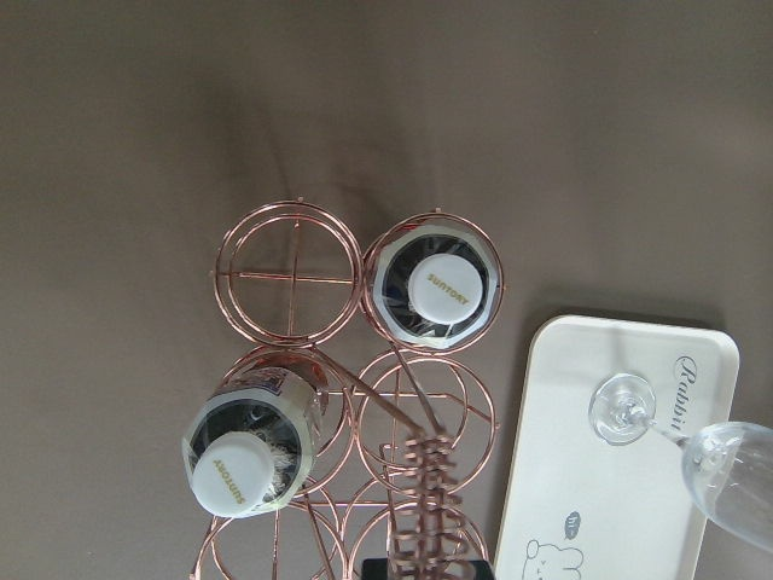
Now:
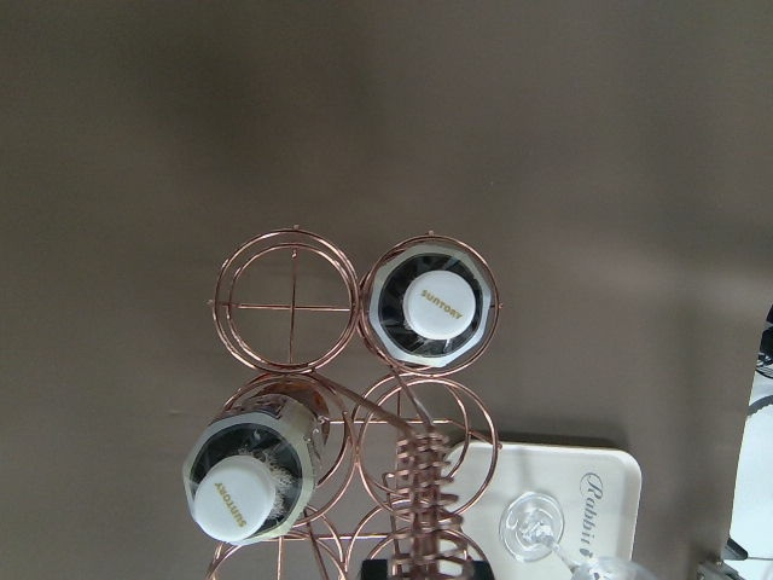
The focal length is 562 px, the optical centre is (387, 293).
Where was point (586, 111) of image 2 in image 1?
out of view
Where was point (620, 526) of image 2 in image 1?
[712, 412]
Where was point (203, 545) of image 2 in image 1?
hidden
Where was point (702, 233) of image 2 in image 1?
out of view
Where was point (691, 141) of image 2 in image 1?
out of view
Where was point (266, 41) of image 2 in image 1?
out of view
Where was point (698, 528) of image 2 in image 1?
out of view
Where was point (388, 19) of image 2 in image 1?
out of view
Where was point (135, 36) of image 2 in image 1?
out of view
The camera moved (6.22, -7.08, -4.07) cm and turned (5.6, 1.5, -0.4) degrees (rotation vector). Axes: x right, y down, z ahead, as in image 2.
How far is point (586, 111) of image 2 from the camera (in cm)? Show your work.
Match in image 1: out of view, so can't triangulate
Depth: about 55.1 cm
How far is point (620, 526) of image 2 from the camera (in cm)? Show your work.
Match in image 1: (712, 412)
Lens distortion: small
Corrected for the turn = (712, 412) rotated by (-5.6, -1.5, 0.4) degrees = (700, 471)
Parallax in x = 700 - 620 = 80 px
Pixels from centre = 700 - 387 = 313 px
Depth = (focal length * move right - pixels from centre * move ahead) / parallax = (562 * 6.22 - 313 * (-4.07)) / 80 = (3495.64 - (-1273.91)) / 80 = 4769.55 / 80 = 59.6 cm
